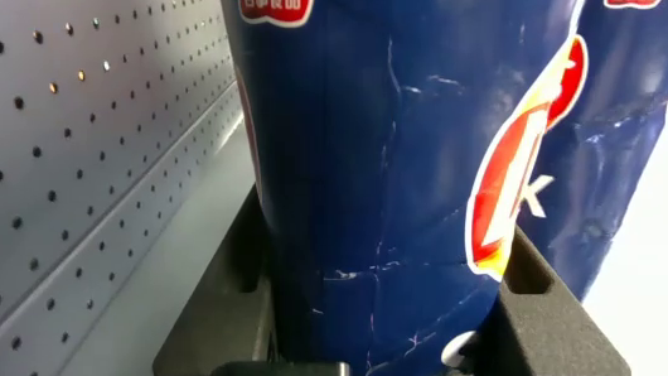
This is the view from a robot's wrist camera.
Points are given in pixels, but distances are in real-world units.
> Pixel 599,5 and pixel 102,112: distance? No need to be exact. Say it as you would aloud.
thirty centimetres
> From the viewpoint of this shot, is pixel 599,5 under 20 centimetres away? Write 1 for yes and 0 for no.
1
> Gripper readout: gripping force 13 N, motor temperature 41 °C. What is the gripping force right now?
The gripping force is 13 N.
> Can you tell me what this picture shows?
A close-up of a shiny, creased dark blue package with red and white markings between dark gripper fingers, beside a grey perforated panel.
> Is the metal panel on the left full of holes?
Yes, it is.
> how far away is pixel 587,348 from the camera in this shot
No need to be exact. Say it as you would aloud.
six centimetres
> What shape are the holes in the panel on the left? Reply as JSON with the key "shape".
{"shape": "round"}
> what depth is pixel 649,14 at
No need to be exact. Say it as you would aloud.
twelve centimetres
